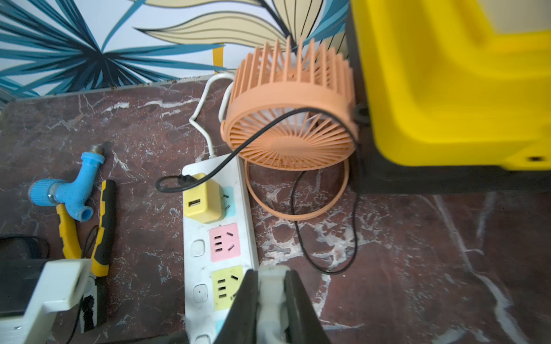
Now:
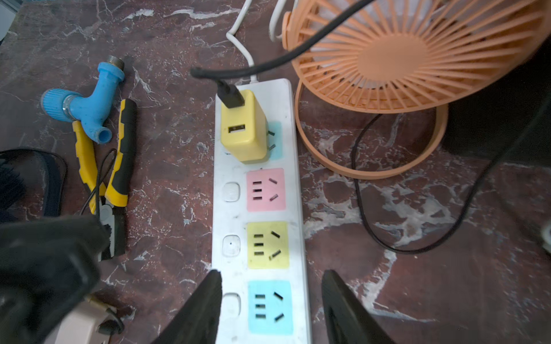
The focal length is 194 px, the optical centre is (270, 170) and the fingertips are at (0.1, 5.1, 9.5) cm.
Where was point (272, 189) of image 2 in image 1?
[229, 240]
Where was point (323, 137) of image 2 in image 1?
[269, 191]
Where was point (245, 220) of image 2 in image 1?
[210, 269]
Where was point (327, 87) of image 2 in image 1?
[260, 160]
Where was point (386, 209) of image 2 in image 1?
[319, 241]
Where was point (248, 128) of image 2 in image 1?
[202, 201]
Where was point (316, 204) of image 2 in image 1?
[268, 246]
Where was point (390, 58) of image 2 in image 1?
[290, 145]
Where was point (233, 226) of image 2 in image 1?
[201, 277]
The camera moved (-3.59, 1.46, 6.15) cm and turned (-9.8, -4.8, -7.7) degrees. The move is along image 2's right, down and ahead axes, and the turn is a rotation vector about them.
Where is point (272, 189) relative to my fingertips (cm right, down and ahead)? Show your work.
Match in image 1: (229, 240)
Lens distortion: small
Corrected for the turn = (229, 240) rotated by (9.8, 4.8, 7.7) degrees = (241, 199)
Disparity in x = 241 - 272 = -31 px
Pixels from centre = 241 - 270 = -29 px
Depth = (focal length × move right - pixels from centre × move ahead) / disparity = (194 × (-3.59) - (-29) × 6.15) / (-31) = (-696.46 - (-178.35)) / (-31) = -518.11 / (-31) = 16.7 cm
Right of the camera = (x - centre x) × depth / focal length = (272 - 270) × 16.7 / 194 = 0.2 cm
Down from the camera = (y - centre y) × depth / focal length = (189 - 170) × 16.7 / 194 = 1.6 cm
From the fingertips = (right, down, depth) - fingertips = (0.2, 1.6, 16.7) - (0.1, 5.1, 9.5) = (0.1, -3.5, 7.2) cm
Is that point where the fingertips would close? no
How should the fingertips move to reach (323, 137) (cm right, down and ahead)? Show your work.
Match in image 1: (269, 191)
Lens distortion: small
Corrected for the turn = (269, 191) rotated by (9.8, 4.8, 7.7) degrees = (285, 159)
Disparity in x = 285 - 323 = -38 px
Pixels from centre = 285 - 270 = 15 px
Depth = (focal length × move right - pixels from centre × move ahead) / disparity = (194 × (-3.59) - 15 × 6.15) / (-38) = (-696.46 - 92.25) / (-38) = -788.71 / (-38) = 20.8 cm
Right of the camera ≈ 5.6 cm
Down from the camera ≈ -3.2 cm
From the fingertips = (right, down, depth) - fingertips = (5.6, -3.2, 20.8) - (0.1, 5.1, 9.5) = (5.5, -8.3, 11.3) cm
Is that point where the fingertips would close? no
